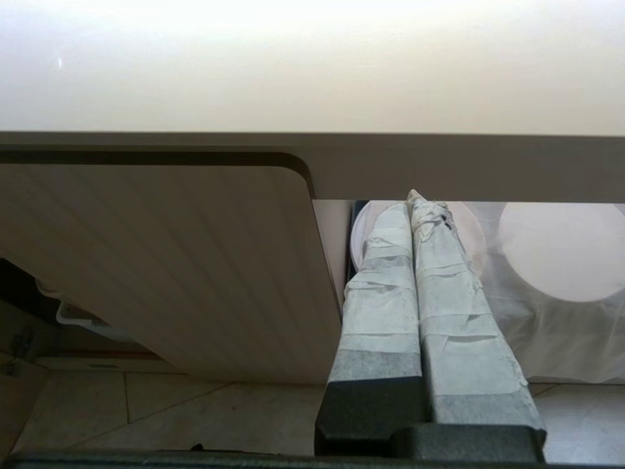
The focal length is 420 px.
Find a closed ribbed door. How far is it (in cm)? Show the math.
Pixel: (153, 260)
Endpoints: (15, 264), (328, 276)
Span in pixels = sqrt((328 - 15)^2 + (276 - 264)^2) = 313 px
Real span: about 39.8 cm
Depth = focal length * real span / span in pixels = 420 * 39.8 / 313 = 53.4 cm
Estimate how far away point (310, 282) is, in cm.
53.9
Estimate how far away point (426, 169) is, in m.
0.35
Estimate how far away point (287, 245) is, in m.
0.46
